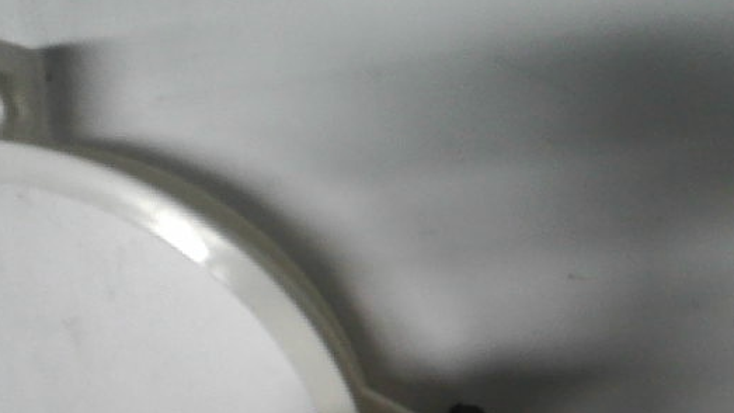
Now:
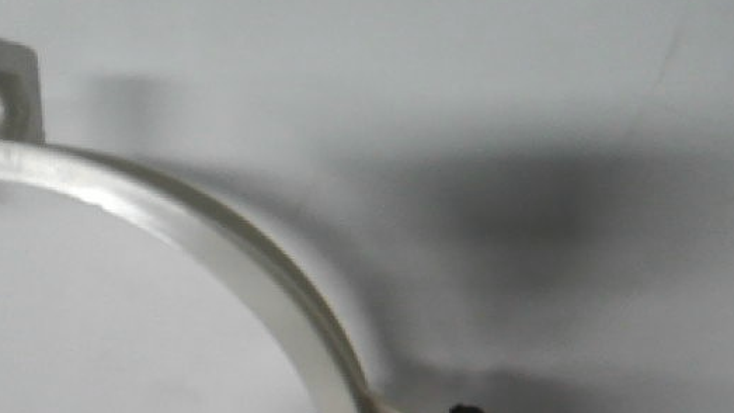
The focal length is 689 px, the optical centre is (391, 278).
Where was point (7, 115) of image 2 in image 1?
moved
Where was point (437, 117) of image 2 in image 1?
out of view
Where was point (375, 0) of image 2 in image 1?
out of view
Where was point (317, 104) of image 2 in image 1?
out of view
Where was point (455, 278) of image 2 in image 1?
out of view
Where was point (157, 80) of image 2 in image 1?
out of view
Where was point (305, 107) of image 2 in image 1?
out of view
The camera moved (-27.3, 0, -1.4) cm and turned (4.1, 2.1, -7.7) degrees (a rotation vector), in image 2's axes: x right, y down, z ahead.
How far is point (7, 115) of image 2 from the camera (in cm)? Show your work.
Same point in image 1: it moved, so can't triangulate
Depth by eye ≈ 10.7 cm
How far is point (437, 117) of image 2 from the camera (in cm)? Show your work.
Same point in image 1: out of view, so can't triangulate
Depth by eye ≈ 14.7 cm
